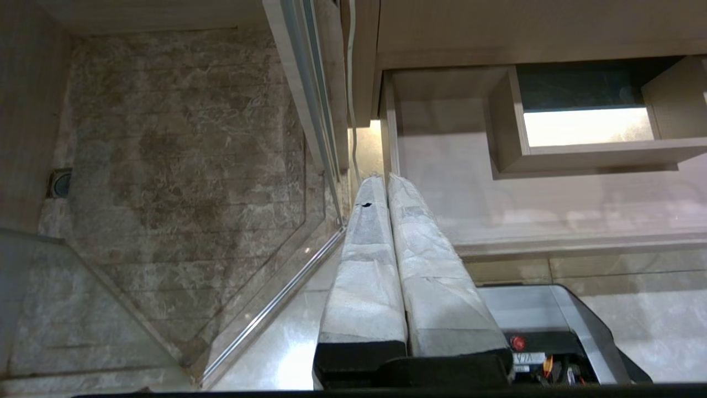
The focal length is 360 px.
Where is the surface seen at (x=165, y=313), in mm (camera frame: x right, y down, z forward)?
(-480, 287, 926)

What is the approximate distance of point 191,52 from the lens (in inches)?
44.50

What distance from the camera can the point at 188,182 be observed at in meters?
1.021

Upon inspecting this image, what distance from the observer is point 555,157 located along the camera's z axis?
0.725m

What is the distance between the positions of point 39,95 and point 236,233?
691mm

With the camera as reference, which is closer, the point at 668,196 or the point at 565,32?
the point at 565,32

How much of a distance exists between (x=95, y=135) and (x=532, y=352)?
50.26 inches

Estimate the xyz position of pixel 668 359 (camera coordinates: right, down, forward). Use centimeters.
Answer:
(82.8, 41.1, 93.3)

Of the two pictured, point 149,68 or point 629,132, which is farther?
point 149,68

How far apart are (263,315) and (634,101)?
106.0 cm

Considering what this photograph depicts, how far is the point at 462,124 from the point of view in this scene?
83.2 cm

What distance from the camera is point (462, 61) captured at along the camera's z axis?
2.164ft

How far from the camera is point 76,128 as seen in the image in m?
1.066

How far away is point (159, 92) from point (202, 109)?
14.9 cm

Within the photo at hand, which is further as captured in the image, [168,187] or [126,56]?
[126,56]

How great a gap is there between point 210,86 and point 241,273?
22.96 inches

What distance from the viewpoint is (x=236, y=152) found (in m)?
1.049

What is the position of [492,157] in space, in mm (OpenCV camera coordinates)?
(315, -100, 800)

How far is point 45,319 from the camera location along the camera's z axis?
3.068 feet

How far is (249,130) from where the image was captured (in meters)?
1.066

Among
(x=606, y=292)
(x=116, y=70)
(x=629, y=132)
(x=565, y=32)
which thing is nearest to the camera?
(x=565, y=32)

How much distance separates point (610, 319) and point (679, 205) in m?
0.342

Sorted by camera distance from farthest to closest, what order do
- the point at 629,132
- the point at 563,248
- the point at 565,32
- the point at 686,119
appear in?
1. the point at 629,132
2. the point at 686,119
3. the point at 563,248
4. the point at 565,32
